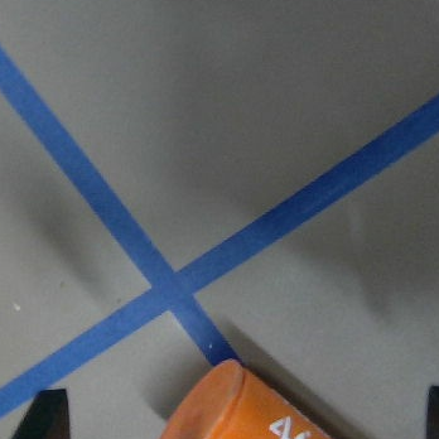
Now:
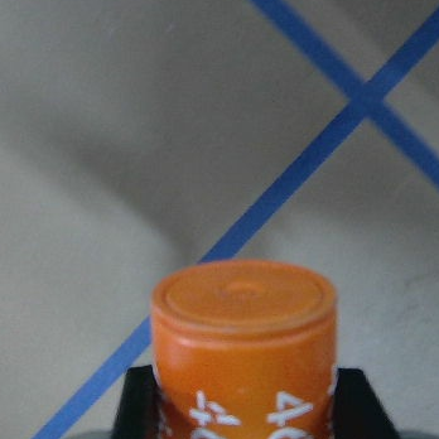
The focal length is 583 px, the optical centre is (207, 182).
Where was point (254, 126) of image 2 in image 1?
out of view
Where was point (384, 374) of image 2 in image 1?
out of view
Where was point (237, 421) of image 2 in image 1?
out of view
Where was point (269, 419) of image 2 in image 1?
out of view
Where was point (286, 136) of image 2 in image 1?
out of view
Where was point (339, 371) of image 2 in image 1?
on the gripper
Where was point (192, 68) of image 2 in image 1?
out of view
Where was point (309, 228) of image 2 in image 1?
out of view
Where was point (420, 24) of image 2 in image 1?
out of view
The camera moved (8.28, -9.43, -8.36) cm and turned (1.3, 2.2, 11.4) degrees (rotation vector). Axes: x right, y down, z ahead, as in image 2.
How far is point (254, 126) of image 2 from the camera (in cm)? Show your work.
Same point in image 1: out of view, so can't triangulate
Estimated depth ≈ 25.2 cm
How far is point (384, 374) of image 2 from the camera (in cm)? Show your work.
Same point in image 1: out of view, so can't triangulate
Estimated depth ≈ 27.2 cm
